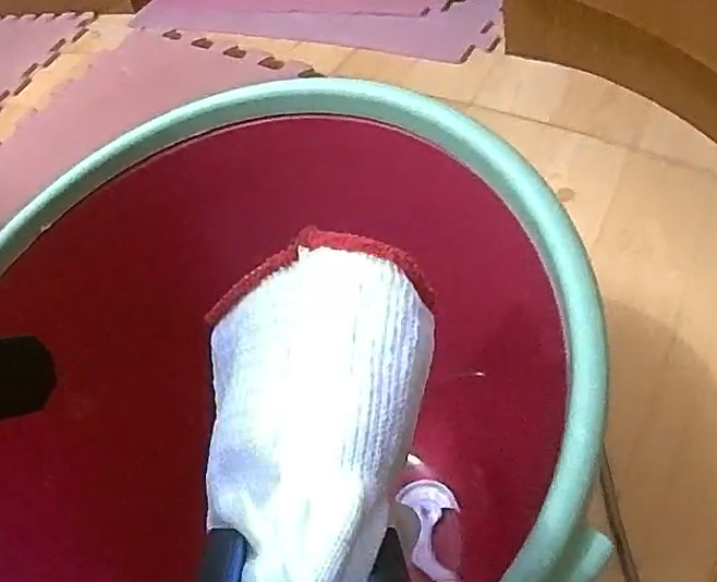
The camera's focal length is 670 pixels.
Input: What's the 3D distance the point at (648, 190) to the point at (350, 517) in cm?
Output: 51.8 cm
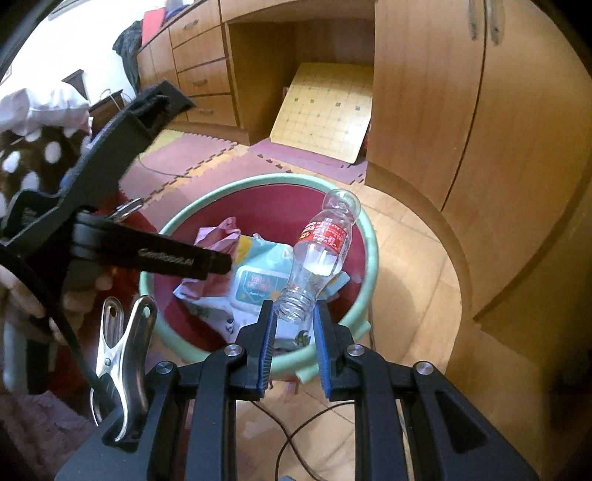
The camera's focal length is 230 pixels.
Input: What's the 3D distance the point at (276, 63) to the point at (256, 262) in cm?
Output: 100.7 cm
